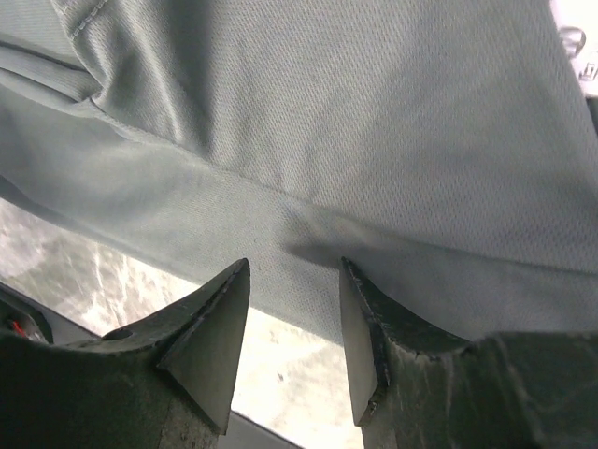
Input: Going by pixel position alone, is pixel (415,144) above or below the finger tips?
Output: In the picture, pixel (415,144) is above the finger tips.
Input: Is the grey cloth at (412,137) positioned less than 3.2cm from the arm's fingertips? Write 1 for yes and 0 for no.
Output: 0
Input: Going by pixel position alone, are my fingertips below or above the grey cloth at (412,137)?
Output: The fingertips appear below the grey cloth at (412,137) in the image.
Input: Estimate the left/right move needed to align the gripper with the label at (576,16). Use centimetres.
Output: Best guess: 6.5cm to the right.
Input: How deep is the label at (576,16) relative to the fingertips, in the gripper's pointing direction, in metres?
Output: Around 0.005m forward.
